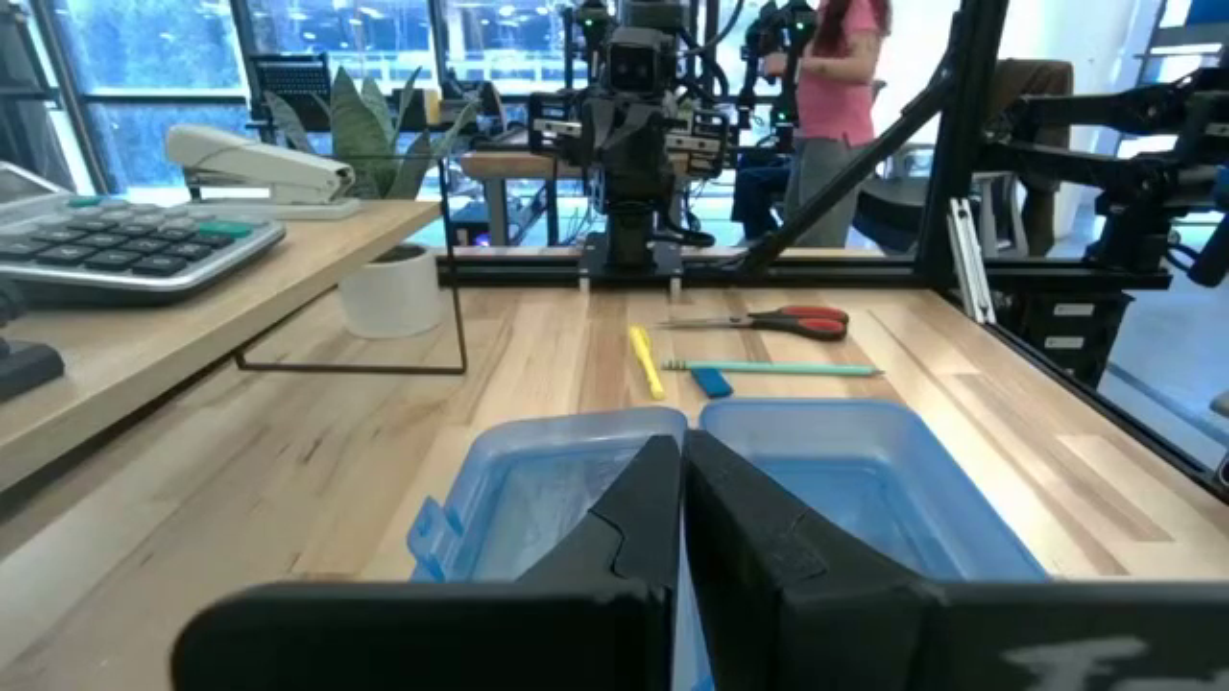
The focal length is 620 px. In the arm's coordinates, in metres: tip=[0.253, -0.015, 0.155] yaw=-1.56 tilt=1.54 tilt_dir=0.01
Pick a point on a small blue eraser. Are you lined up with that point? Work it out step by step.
Small blue eraser: at (711, 381)
Where the gripper would land if it went straight down: below the image
Gap right in the image ≈ 0.063 m
Gap up in the image ≈ 0.369 m
Image right, in the arm's axes = (cos(yaw), sin(yaw)) = (cos(-1.56), sin(-1.56)) = (0.011, -1.000)
Image up, in the arm's axes = (-sin(yaw), cos(yaw)) = (1.000, 0.011)
Move = gap right × image right + gap up × image up = 0.063 × (0.011, -1.000) + 0.369 × (1.000, 0.011) = (0.370, -0.059) m
New position = tip + move = (0.253, -0.015) + (0.370, -0.059) = (0.623, -0.074) m
Length of the move = √(0.370² + (-0.059)²) = 0.375 m
Lined up (within 0.02 m)? 0.375 ≥ 0.02, so no
